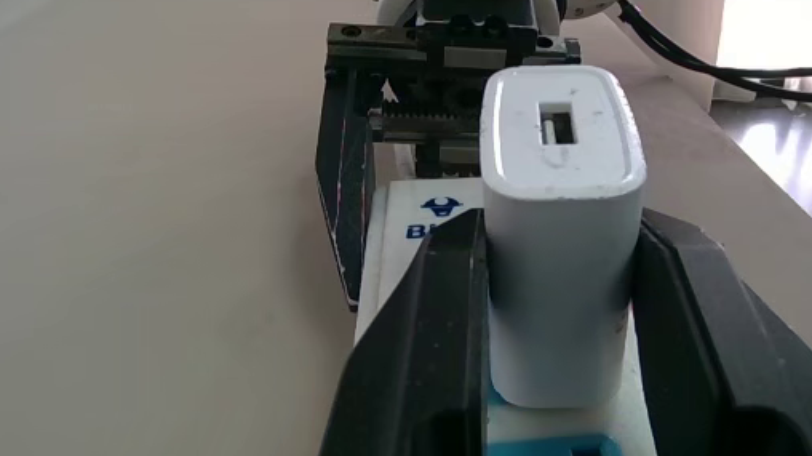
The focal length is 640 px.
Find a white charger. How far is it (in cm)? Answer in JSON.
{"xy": [563, 165], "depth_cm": 8.9}
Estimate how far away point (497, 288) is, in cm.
9.4
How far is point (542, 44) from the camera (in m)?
0.204
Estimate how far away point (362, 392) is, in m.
0.064
